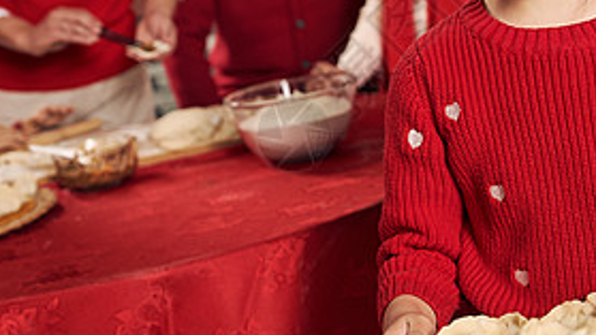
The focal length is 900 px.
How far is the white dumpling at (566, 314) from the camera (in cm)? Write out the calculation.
Endpoints: (545, 315), (590, 317)
Real size ≈ 4.5 cm
Size in the image = √((590 − 545)² + (317 − 315)²) = 45 px
Distance from the camera = focal length × real size ÷ size in the image = 900 × 4.5 ÷ 45 = 90.0 cm
